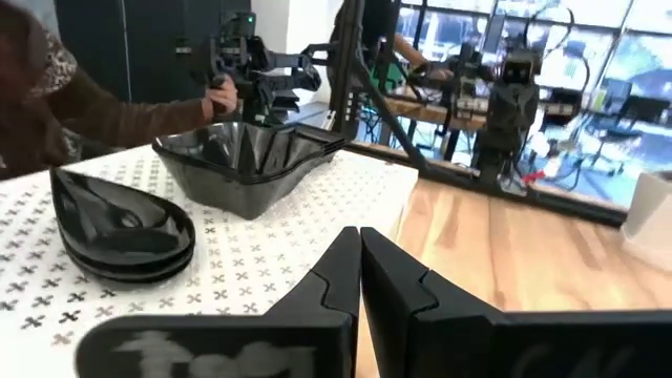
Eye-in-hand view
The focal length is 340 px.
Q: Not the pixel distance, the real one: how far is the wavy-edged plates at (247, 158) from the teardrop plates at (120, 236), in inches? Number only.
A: 5.4
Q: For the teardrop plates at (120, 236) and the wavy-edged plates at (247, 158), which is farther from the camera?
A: wavy-edged plates
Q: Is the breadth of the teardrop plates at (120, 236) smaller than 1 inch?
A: No.
